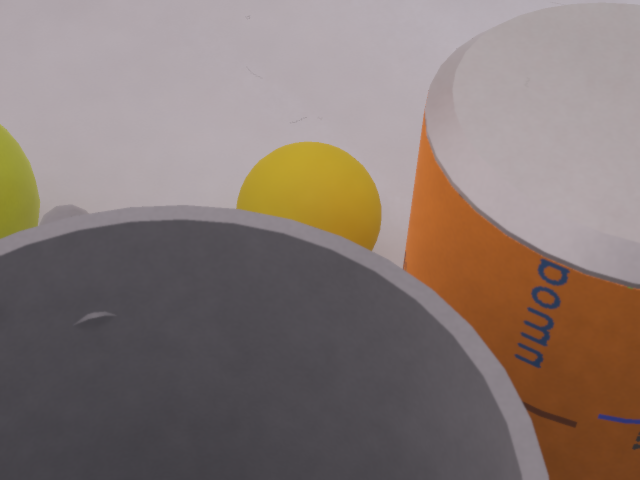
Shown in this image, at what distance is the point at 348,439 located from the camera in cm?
16.4

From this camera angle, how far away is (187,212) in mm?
142

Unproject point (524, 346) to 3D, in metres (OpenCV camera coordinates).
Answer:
(0.032, 0.017, 0.158)

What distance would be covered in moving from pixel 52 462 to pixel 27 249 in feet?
0.158

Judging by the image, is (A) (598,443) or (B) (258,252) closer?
(B) (258,252)

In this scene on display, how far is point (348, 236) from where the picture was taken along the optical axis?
0.259 metres

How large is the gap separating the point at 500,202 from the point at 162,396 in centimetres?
6.5

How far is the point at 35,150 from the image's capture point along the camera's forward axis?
321 millimetres

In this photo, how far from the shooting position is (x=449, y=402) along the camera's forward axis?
0.134 meters

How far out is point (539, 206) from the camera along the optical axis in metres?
0.146

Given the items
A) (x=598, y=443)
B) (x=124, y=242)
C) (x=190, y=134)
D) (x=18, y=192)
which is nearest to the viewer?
(x=124, y=242)

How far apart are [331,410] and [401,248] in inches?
5.43

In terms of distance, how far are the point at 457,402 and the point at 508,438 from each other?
0.049ft

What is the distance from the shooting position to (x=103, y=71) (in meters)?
0.354

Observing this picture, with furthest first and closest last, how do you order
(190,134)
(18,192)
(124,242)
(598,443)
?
1. (190,134)
2. (18,192)
3. (598,443)
4. (124,242)

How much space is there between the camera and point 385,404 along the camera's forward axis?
0.151 metres

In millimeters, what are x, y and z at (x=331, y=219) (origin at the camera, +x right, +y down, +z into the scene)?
(3, -5, 256)

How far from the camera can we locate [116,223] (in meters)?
0.140

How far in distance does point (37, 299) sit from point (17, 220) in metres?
0.113

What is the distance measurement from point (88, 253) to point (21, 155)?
0.417ft

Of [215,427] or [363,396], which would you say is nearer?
[363,396]

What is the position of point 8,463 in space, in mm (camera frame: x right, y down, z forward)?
(-50, 36, 161)

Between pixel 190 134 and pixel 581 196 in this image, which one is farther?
pixel 190 134
